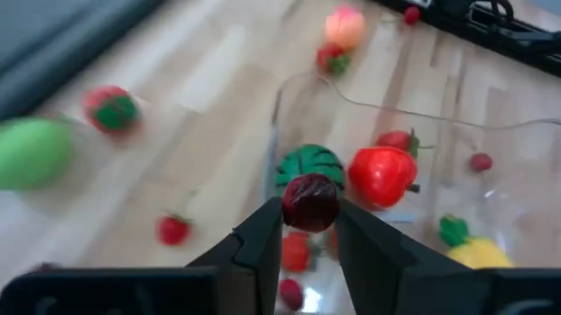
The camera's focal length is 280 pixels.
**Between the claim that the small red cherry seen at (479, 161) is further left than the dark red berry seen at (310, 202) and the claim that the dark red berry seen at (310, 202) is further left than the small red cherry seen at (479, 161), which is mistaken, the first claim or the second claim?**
the first claim

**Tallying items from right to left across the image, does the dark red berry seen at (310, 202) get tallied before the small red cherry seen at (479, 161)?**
no

